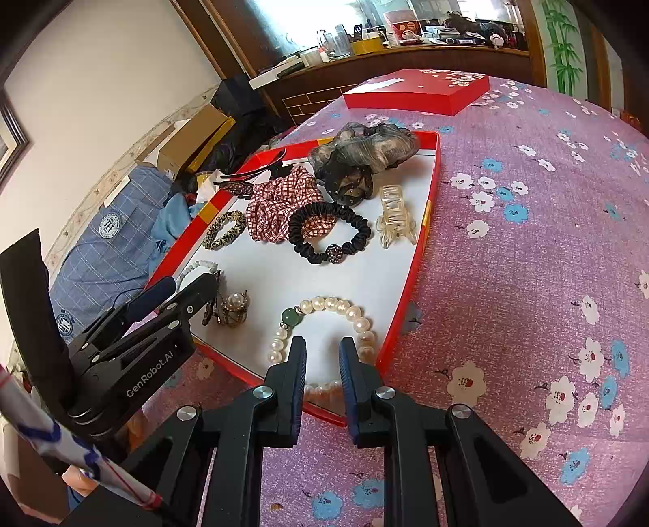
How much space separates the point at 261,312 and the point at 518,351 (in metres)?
0.18

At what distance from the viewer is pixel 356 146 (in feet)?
0.52

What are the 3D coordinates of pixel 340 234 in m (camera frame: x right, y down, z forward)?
(0.016, -0.036, 0.198)

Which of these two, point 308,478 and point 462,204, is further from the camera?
point 462,204

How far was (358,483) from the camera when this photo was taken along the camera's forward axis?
99mm

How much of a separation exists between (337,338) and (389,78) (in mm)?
545

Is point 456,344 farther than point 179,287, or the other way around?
point 179,287

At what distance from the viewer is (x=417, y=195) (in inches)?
7.75

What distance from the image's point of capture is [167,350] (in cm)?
10.3

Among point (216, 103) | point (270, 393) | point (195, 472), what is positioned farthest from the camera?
point (216, 103)

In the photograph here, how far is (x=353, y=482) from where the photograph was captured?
0.10 metres

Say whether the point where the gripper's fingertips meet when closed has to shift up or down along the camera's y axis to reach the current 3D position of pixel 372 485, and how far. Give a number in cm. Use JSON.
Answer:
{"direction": "down", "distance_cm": 7.1}

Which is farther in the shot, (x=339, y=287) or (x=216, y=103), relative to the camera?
(x=216, y=103)

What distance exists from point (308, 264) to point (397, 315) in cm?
9.1

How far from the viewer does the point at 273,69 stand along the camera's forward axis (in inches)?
31.36

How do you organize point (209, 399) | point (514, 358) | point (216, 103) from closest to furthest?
1. point (514, 358)
2. point (209, 399)
3. point (216, 103)

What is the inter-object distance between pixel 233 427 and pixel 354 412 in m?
0.04

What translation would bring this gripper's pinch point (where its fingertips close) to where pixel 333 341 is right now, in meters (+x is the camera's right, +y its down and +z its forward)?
(0.007, 0.001, 0.021)

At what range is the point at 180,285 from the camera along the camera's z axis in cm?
25.6

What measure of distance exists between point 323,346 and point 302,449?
6.7 centimetres

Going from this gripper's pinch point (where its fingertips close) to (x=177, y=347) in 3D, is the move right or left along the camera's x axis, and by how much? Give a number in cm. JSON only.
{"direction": "left", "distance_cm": 7.4}

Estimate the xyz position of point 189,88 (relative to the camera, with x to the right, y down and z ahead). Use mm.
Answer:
(-830, -1209, 1057)

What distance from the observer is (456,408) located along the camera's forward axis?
66mm

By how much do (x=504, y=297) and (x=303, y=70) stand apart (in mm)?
1068

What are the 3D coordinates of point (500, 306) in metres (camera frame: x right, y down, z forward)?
(0.111, 0.016, 0.123)

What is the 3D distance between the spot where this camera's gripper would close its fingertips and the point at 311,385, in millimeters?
29

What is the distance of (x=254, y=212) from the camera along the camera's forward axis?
0.21 meters
